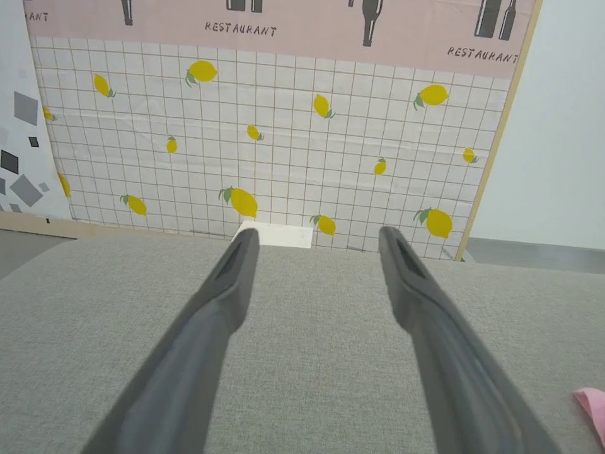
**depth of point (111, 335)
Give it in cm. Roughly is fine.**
27 centimeters.

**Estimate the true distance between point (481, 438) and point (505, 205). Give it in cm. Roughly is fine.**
122 centimeters.

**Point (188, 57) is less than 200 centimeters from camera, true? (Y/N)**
Y.

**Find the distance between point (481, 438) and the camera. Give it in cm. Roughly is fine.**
5 centimeters.

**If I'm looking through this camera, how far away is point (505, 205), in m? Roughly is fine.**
1.06 meters.

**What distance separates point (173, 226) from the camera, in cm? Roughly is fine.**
97 centimeters.

